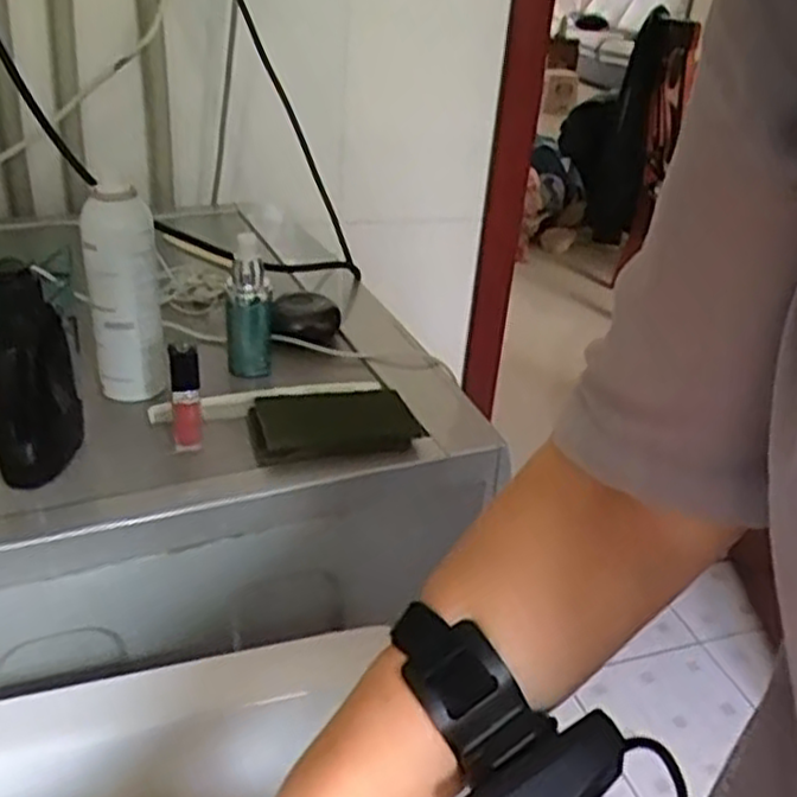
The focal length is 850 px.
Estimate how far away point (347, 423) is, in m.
0.595
